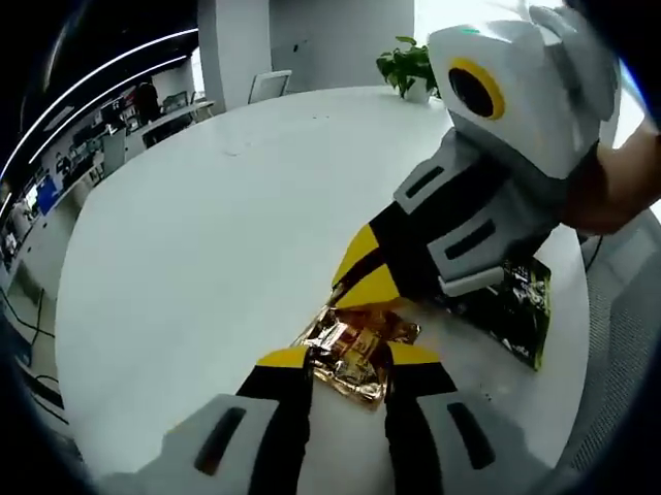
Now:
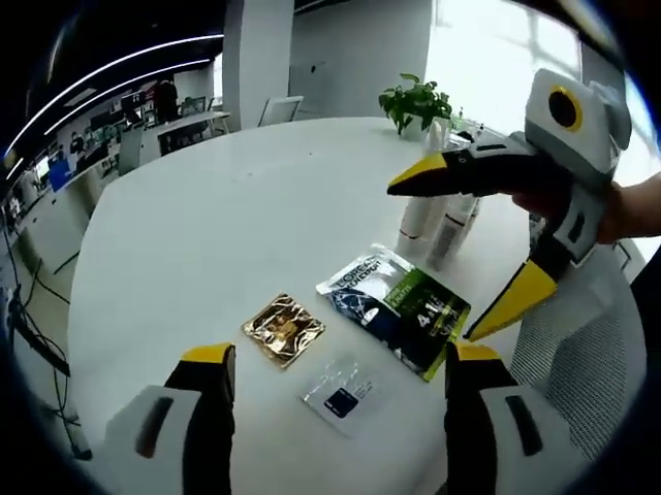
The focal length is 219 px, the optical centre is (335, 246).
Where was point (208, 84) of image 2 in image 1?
[187, 79]
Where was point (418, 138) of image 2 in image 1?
[421, 100]
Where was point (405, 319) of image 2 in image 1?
[503, 297]
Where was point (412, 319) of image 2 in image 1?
[509, 295]
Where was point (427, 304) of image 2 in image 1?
[516, 275]
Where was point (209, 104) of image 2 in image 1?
[191, 99]
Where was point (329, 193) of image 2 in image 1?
[356, 152]
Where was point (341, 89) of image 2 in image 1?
[327, 64]
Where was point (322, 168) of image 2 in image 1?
[336, 129]
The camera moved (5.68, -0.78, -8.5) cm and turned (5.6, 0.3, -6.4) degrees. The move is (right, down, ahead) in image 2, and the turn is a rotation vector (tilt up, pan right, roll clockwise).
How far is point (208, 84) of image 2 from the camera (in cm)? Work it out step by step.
In image 1: (187, 79)
Lens distortion: too large to triangulate
Depth by eye ~ 343.4 cm
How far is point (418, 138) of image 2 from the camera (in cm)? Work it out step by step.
In image 1: (421, 100)
Lens distortion: too large to triangulate
Depth by eye ~ 90.5 cm
